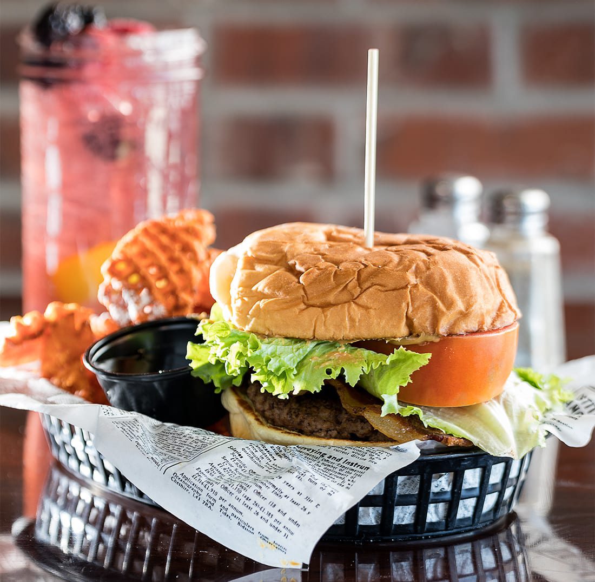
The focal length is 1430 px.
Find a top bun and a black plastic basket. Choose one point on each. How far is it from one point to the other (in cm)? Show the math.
Top bun: pixel (358, 284), depth ≈ 49.3 cm
Black plastic basket: pixel (378, 511), depth ≈ 47.8 cm
Difference across the image ≈ 7.7 cm
Depth difference = 49.3 - 47.8 = 1.5 cm
Total distance = √(difference across the image² + depth difference²) = √(7.7² + 1.5²) = 7.8 cm
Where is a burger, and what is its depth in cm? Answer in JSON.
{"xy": [369, 342], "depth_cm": 50.0}
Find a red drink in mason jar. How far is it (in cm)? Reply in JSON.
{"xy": [100, 145], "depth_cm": 73.0}
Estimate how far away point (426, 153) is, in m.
0.977
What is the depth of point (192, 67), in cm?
75.3
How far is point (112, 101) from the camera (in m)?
0.726
